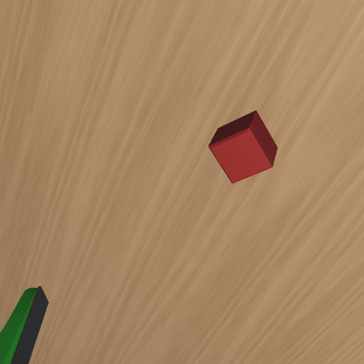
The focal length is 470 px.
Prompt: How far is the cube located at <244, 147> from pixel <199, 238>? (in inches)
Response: 4.0 inches

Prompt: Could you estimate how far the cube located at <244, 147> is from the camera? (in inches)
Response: 10.2 inches

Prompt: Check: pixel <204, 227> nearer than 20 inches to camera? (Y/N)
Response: Y

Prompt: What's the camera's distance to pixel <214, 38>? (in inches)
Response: 10.2 inches

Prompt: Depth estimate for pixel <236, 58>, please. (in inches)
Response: 10.3 inches

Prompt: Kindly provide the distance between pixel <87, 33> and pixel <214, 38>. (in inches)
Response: 3.0 inches

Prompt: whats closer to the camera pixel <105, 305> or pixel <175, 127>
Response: Pixel <175, 127>

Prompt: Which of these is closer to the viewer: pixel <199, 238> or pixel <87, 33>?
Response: Pixel <87, 33>

